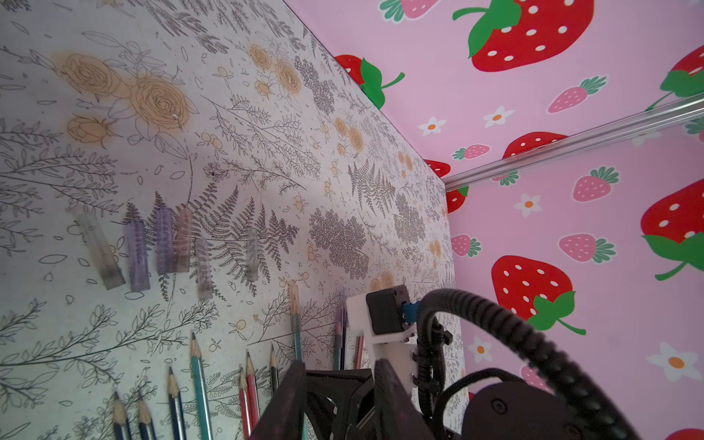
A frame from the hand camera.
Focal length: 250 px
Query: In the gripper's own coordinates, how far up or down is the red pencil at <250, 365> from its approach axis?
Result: down 0.110 metres
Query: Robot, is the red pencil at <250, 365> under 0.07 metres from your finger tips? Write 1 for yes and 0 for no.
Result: 0
